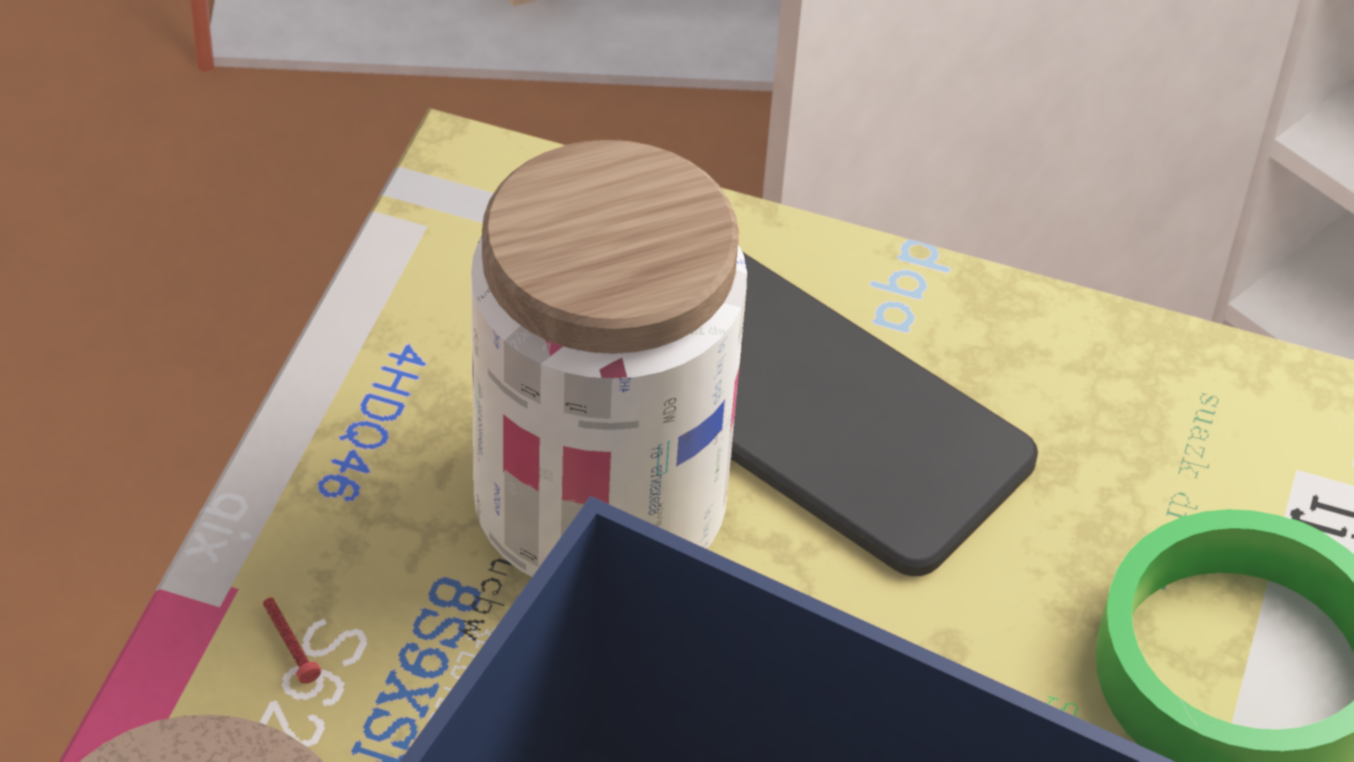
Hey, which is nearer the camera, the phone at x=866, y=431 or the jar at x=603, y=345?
The jar.

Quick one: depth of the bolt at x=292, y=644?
Roughly 90.8 cm.

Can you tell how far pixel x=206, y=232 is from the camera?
Roughly 224.3 cm.

